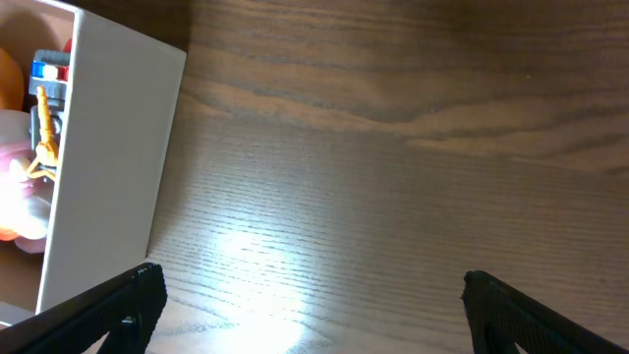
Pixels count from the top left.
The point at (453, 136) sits 24cm from the camera.
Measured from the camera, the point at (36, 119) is 21cm away.
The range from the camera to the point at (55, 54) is 20cm.
